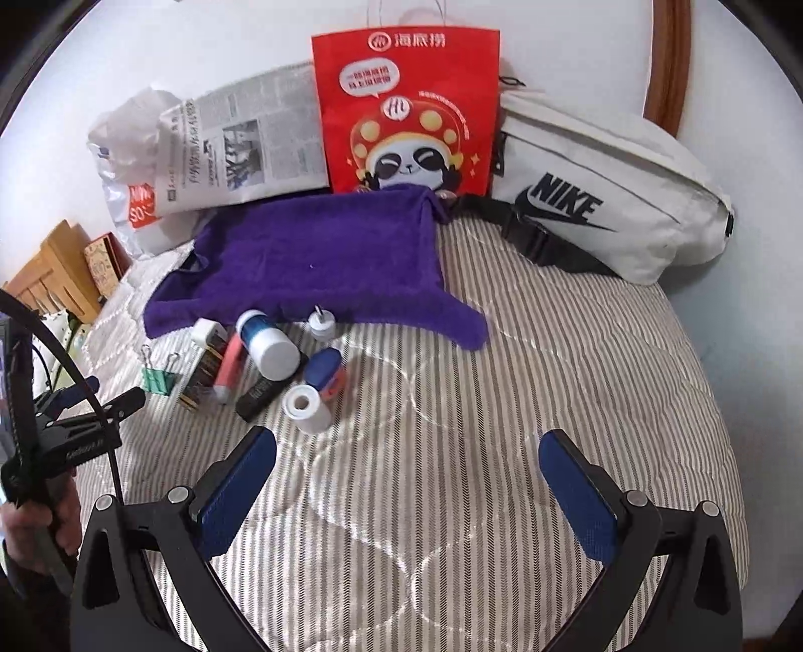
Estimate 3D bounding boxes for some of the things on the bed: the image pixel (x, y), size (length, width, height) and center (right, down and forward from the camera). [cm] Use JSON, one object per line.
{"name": "small white round object", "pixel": [303, 404], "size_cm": [3.1, 2.7, 2.9], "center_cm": [-7.1, 6.4, 22.0]}
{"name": "small white round object", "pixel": [322, 323], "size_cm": [2.4, 1.7, 2.9], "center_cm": [-7.1, 0.2, 27.3]}

